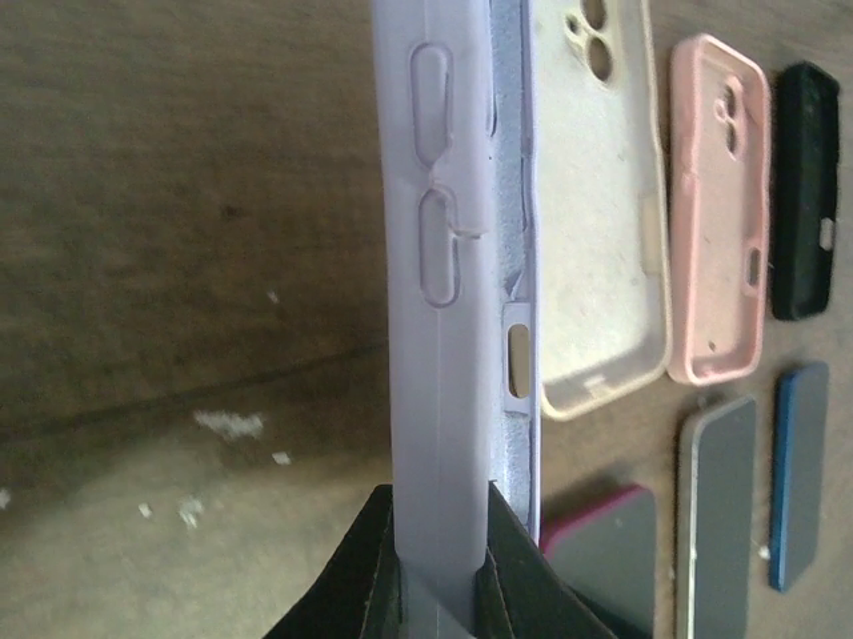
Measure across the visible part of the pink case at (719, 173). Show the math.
Physical size: about 15.5 cm
Edges: (718, 382), (721, 43)
Size in pixels = sqrt((721 - 718)^2 + (382 - 43)^2) = 339 px
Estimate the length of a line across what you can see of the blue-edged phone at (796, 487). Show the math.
Physical size: about 15.0 cm
Edges: (790, 588), (804, 366)
Size in pixels = sqrt((804 - 790)^2 + (588 - 366)^2) = 222 px
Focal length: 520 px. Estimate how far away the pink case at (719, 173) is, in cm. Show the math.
Distance from the camera = focal length * physical size / size in pixels = 520 * 15.5 / 339 = 23.8 cm
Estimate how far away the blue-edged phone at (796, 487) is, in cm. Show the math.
Distance from the camera = focal length * physical size / size in pixels = 520 * 15.0 / 222 = 35.1 cm
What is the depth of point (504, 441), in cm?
12.7
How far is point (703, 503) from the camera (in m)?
0.246
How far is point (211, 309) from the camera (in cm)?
10.9
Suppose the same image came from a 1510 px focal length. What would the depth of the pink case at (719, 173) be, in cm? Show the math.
Distance from the camera = focal length * physical size / size in pixels = 1510 * 15.5 / 339 = 69.0 cm
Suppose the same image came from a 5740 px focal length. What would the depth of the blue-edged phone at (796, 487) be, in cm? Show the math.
Distance from the camera = focal length * physical size / size in pixels = 5740 * 15.0 / 222 = 387.8 cm
